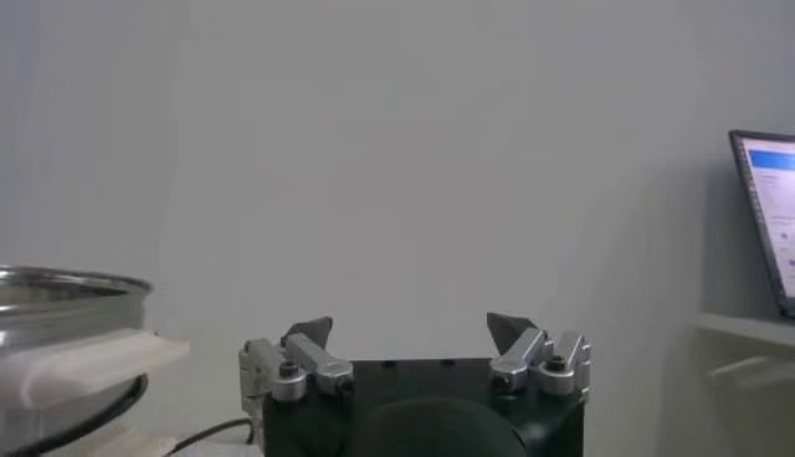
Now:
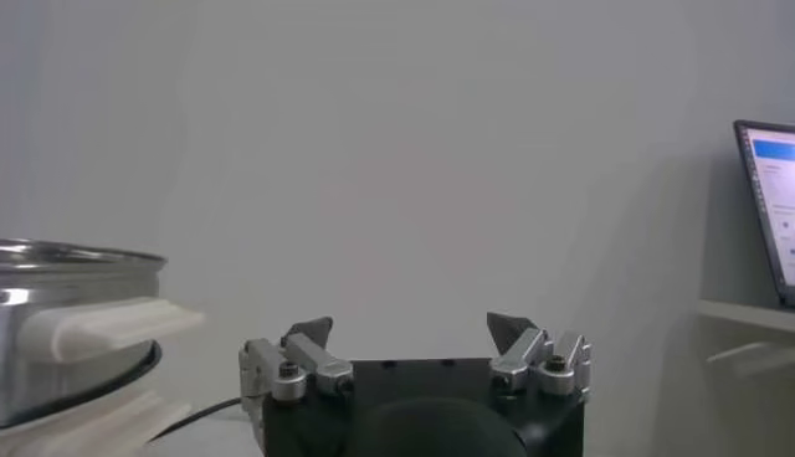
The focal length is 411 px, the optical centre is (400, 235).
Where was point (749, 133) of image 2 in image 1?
[745, 143]
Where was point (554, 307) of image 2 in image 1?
[551, 321]
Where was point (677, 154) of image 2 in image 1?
[673, 164]
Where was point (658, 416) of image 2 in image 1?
[659, 430]
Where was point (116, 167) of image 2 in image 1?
[106, 184]
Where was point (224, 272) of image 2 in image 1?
[216, 290]
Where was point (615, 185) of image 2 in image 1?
[611, 197]
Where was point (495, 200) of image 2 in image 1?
[490, 213]
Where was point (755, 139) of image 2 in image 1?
[752, 149]
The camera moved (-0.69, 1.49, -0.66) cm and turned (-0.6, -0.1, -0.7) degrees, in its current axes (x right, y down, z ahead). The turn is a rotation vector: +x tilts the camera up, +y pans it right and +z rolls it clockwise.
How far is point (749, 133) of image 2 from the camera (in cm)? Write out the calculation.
Same point in image 1: (745, 143)
Lens distortion: small
With the camera's turn undone = (745, 143) rotated by (0.6, 0.1, 0.7) degrees = (748, 143)
Disparity in y = 143 - 133 = 10 px
Pixels from centre = 143 - 235 = -92 px
Depth = (focal length * move down - pixels from centre * move ahead) / disparity = (411 * 1.49 - (-92) * (-0.66)) / 10 = (612.39 - 60.72) / 10 = 551.67 / 10 = 55.2 cm
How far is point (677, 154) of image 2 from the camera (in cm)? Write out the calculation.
Same point in image 1: (673, 164)
Lens distortion: small
With the camera's turn undone = (673, 164) rotated by (0.6, 0.1, 0.7) degrees = (675, 163)
Disparity in y = 163 - 154 = 9 px, too small to triangulate
Estimated depth ≈ 59.7 cm
